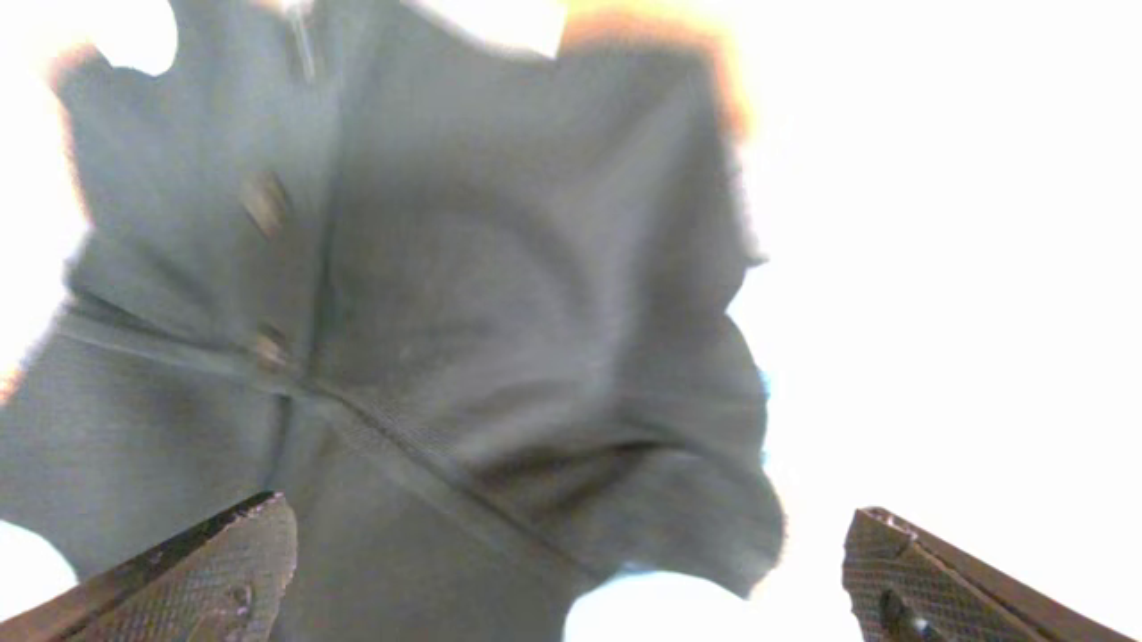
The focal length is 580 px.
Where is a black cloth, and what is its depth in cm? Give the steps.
Pixel: (398, 329)
Edges: (61, 320), (728, 320)
Size in the image = 728 - 61 = 667 px
True size ~ 19.8 cm
Distance = focal length * true size / size in the image = 580 * 19.8 / 667 = 17.2 cm
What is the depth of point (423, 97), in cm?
16.4
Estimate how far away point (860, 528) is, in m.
0.091
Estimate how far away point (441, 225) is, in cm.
16.7
